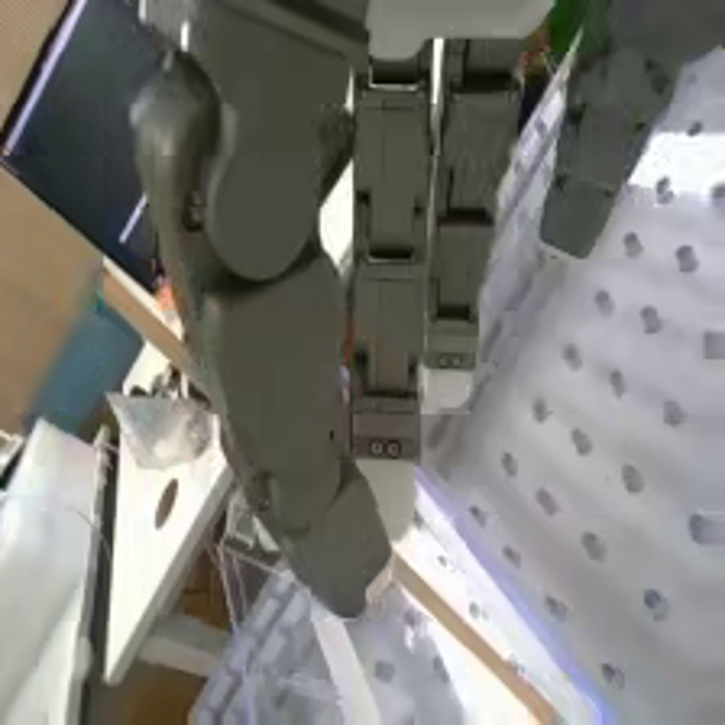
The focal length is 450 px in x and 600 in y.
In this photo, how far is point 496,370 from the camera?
24.7cm

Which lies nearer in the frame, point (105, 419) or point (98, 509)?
point (98, 509)

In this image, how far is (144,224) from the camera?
83.5 cm

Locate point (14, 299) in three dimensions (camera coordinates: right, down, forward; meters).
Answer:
(-1.847, -0.244, 2.303)

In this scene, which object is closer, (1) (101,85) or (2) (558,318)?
(2) (558,318)

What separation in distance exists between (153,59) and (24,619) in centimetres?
79.7

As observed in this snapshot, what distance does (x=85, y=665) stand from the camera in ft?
2.211

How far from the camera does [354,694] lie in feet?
0.692

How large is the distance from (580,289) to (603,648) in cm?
12.8

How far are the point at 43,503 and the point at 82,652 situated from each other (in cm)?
30.9

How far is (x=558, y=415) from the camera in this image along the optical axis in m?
0.208

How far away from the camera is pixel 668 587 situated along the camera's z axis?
0.155 metres

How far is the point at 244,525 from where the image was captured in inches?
9.70

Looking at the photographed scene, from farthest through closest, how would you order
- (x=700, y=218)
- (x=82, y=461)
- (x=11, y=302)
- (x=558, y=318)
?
(x=11, y=302) > (x=82, y=461) > (x=558, y=318) > (x=700, y=218)

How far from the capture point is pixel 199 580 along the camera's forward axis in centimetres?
159.0

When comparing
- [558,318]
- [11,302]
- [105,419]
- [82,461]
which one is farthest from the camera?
[11,302]

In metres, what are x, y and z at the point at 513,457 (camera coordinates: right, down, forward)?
(0.071, 0.036, 0.216)

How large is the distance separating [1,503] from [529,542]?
3.408 feet

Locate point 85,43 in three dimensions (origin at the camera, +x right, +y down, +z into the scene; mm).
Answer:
(-475, -404, 743)

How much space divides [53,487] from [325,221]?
756 millimetres

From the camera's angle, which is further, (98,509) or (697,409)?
(98,509)

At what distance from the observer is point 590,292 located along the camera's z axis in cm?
22.2

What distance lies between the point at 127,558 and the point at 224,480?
249 millimetres
